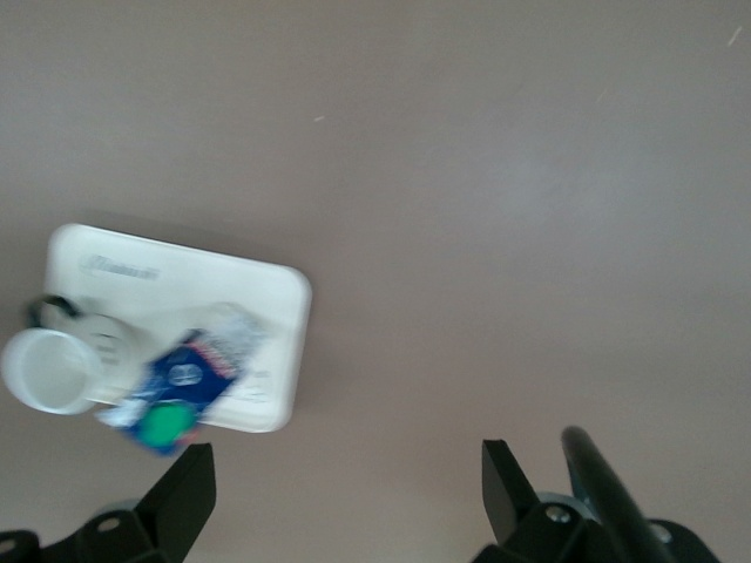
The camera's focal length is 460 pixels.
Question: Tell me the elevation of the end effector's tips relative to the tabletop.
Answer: 40.4 cm.

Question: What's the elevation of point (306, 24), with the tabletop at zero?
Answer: 0.0 cm.

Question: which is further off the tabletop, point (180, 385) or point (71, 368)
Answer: Point (180, 385).

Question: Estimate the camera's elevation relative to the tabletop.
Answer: 55.4 cm.

